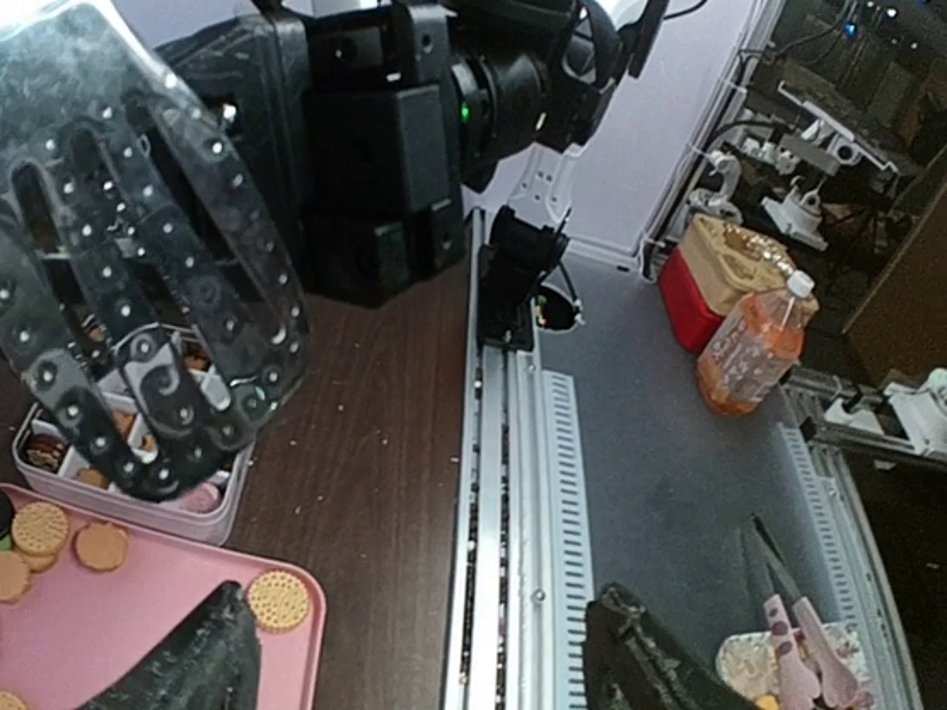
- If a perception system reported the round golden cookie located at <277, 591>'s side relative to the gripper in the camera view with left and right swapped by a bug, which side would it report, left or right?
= right
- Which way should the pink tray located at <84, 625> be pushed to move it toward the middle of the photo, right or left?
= right
